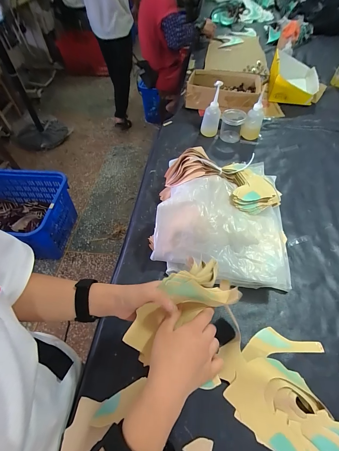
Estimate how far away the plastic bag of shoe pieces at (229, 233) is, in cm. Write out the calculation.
Endpoints: (153, 237), (286, 237)
True size ≈ 34.0 cm
Apparent size = 286 - 153 = 133 px
Focal length ≈ 230 px
Distance = focal length · true size / apparent size = 230 · 34.0 / 133 = 58.8 cm
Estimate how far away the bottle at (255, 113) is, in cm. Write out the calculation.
Endpoints: (264, 85), (249, 140)
True size ≈ 21.0 cm
Apparent size = √((264 - 249)² + (140 - 85)²) = 57 px
Distance = focal length · true size / apparent size = 230 · 21.0 / 57 = 84.7 cm
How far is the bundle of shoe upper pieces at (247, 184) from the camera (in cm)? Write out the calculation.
Endpoints: (168, 166), (280, 201)
True size ≈ 32.1 cm
Apparent size = √((280 - 168)² + (201 - 166)²) = 117 px
Distance = focal length · true size / apparent size = 230 · 32.1 / 117 = 63.1 cm
